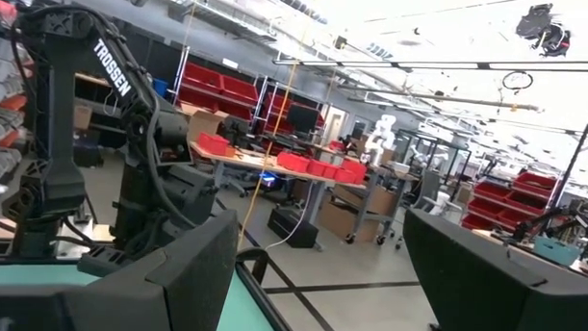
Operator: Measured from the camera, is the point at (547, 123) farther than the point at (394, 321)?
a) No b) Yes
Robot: b
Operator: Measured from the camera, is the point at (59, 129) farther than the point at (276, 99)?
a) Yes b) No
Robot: b
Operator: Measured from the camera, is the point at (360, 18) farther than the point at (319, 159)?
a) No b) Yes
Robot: b
